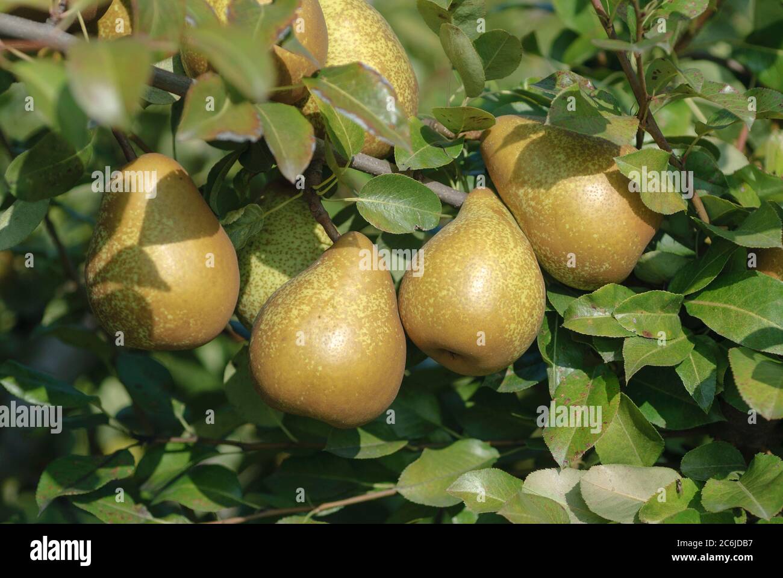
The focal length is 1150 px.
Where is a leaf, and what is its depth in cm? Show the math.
Position in the image: (362, 100)
Opposite edges: (320, 70), (409, 135)
Size in the image = √((409 − 320)² + (135 − 70)²) = 110 px
True size ≈ 4.7 cm
Distance from the camera = focal length × true size ÷ size in the image = 1150 × 4.7 ÷ 110 = 49.1 cm
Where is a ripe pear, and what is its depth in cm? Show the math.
Position in the image: (331, 340)
Opposite edges: (311, 416), (359, 233)
Size in the image = √((359 − 311)² + (416 − 233)²) = 189 px
True size ≈ 8.9 cm
Distance from the camera = focal length × true size ÷ size in the image = 1150 × 8.9 ÷ 189 = 54.2 cm
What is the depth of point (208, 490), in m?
0.659
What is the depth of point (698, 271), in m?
0.572
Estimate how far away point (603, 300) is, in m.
0.562
